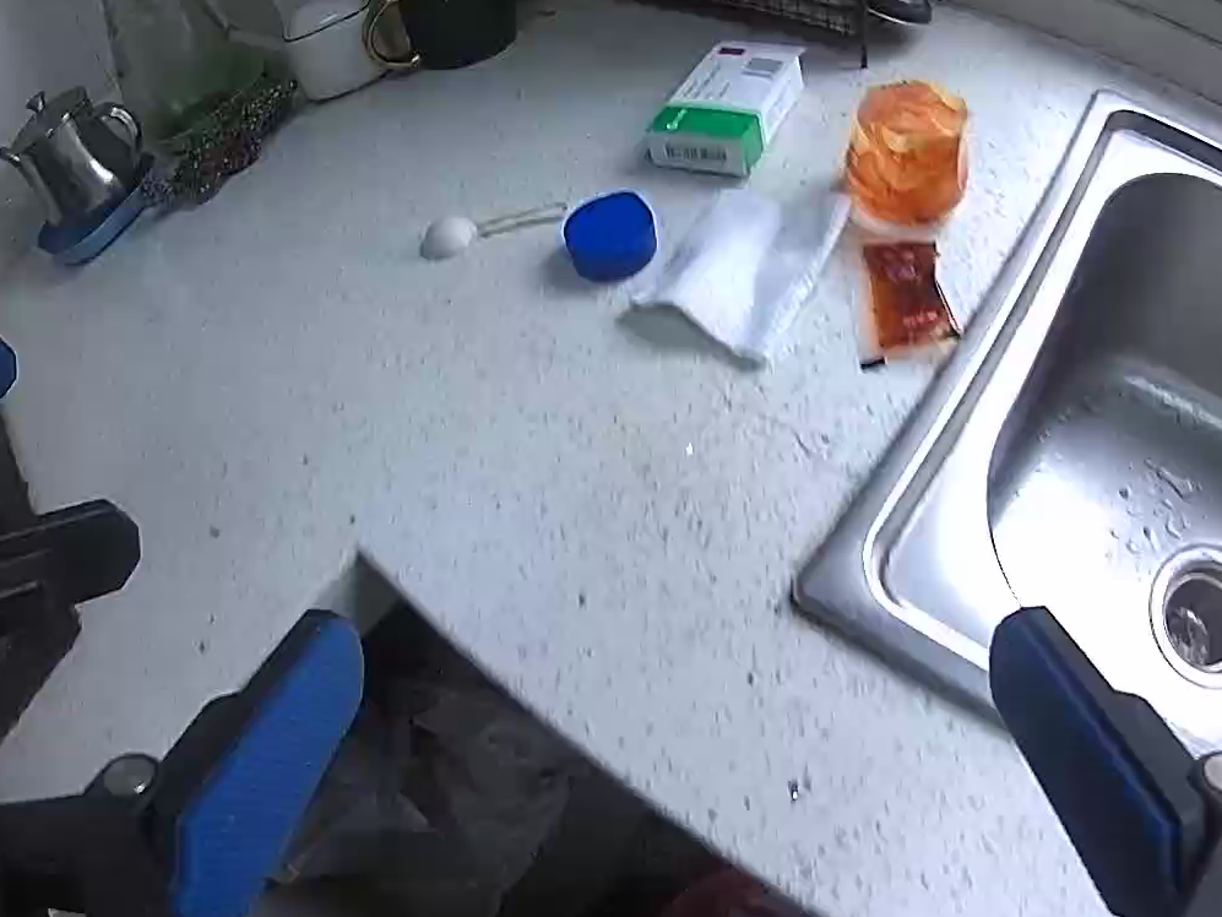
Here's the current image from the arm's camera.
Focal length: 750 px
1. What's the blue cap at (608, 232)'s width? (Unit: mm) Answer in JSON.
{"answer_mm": 42}
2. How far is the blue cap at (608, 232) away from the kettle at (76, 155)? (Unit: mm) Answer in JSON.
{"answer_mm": 438}
